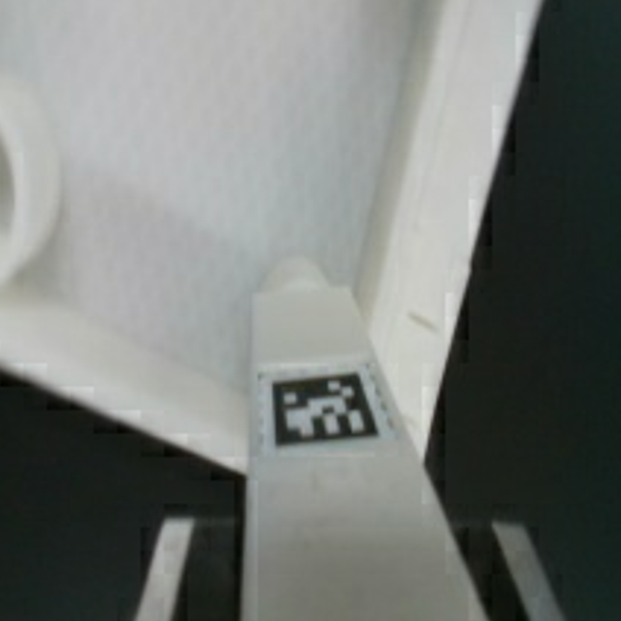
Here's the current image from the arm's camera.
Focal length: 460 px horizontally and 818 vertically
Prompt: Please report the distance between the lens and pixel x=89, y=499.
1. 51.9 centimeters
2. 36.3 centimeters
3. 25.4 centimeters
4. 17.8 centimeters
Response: 4

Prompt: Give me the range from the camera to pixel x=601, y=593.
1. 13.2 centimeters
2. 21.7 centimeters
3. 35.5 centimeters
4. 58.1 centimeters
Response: 2

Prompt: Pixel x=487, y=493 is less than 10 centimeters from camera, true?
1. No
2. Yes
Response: 1

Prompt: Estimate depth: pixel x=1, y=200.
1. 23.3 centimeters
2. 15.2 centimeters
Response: 2

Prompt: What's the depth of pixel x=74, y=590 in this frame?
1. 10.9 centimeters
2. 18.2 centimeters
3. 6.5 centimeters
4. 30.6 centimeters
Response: 2

